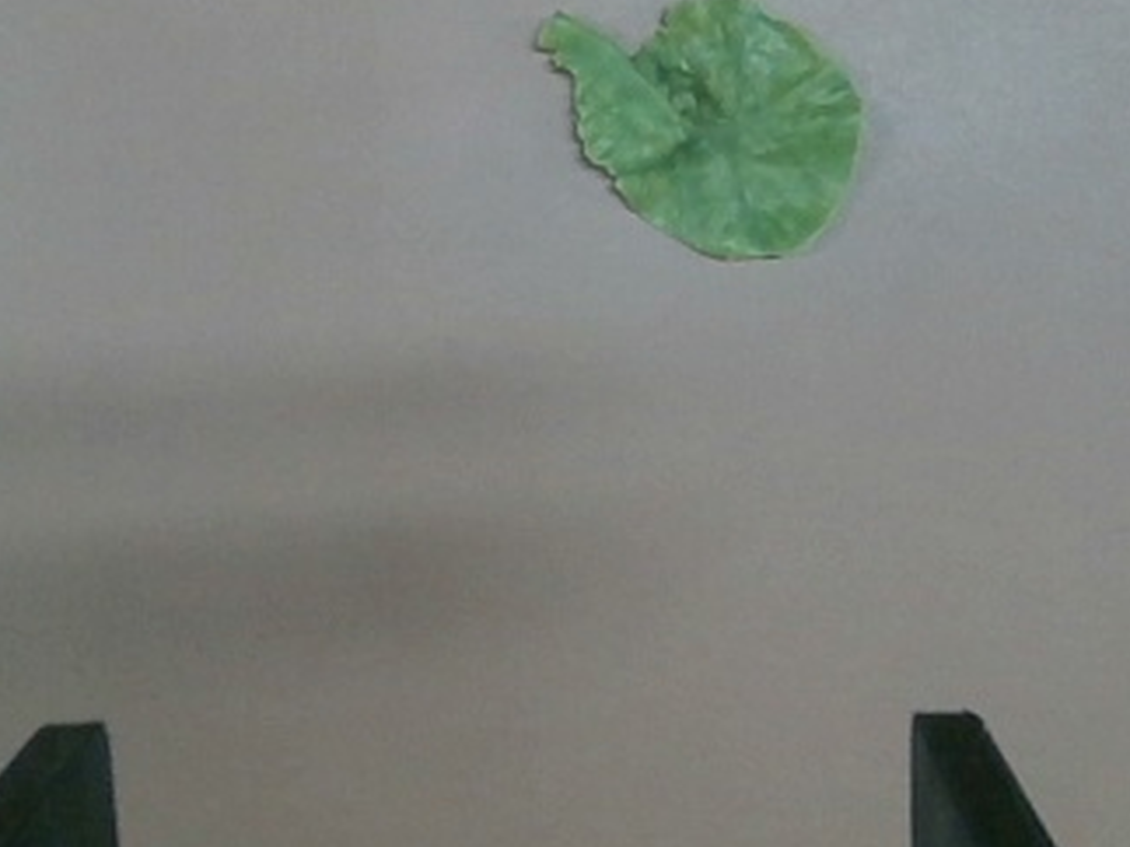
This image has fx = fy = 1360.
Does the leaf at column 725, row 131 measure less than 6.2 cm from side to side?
no

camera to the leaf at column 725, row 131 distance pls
That's 578 mm.

